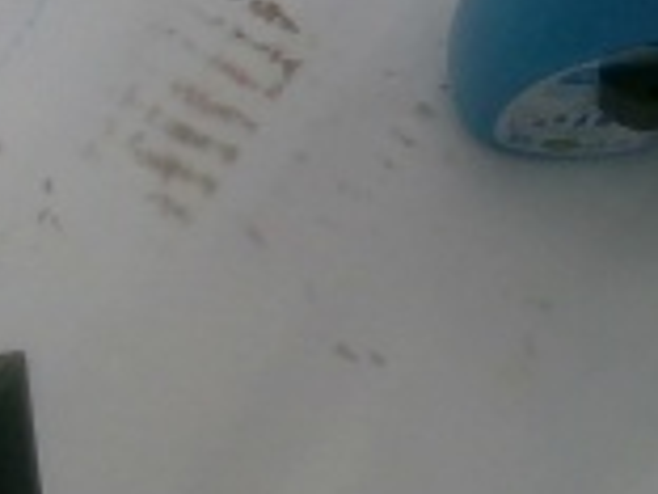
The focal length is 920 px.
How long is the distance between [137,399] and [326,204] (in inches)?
3.24

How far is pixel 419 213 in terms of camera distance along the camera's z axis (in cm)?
28.0

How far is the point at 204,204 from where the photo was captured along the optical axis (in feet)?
0.922

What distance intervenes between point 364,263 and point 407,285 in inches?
0.56

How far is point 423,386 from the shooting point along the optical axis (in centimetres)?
27.5

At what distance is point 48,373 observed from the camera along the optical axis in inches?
10.87

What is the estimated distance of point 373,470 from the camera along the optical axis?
0.272m

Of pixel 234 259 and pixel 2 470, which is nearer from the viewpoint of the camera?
pixel 2 470

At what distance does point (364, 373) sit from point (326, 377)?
0.012m

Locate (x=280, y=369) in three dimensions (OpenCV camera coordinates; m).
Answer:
(-0.015, 0.037, 0.276)

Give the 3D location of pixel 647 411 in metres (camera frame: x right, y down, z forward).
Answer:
(0.096, 0.050, 0.274)

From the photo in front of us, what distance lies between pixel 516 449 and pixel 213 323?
0.327 feet

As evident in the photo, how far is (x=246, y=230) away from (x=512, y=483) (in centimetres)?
11.1

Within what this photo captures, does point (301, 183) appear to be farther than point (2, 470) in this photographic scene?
Yes

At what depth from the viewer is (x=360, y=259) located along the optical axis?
0.279 meters

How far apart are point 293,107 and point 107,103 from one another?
0.057 m

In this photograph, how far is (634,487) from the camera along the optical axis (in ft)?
0.891

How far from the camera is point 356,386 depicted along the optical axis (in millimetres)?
275

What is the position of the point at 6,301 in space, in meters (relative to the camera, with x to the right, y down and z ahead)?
(-0.099, 0.017, 0.278)

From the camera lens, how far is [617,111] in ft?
0.700
